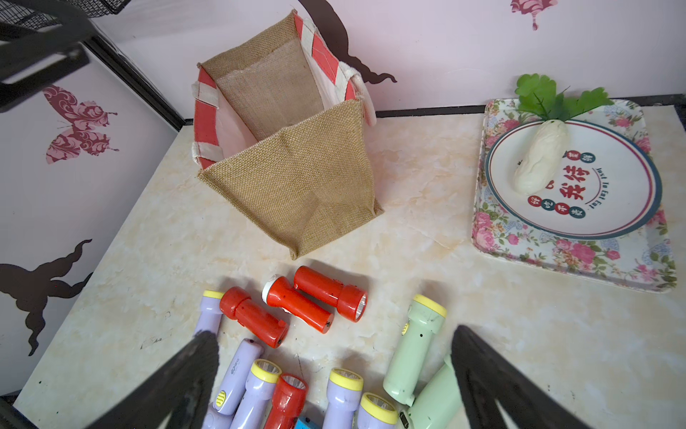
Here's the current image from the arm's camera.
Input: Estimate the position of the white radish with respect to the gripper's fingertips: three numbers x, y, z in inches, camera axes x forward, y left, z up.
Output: (10.2, -11.7, 3.8)
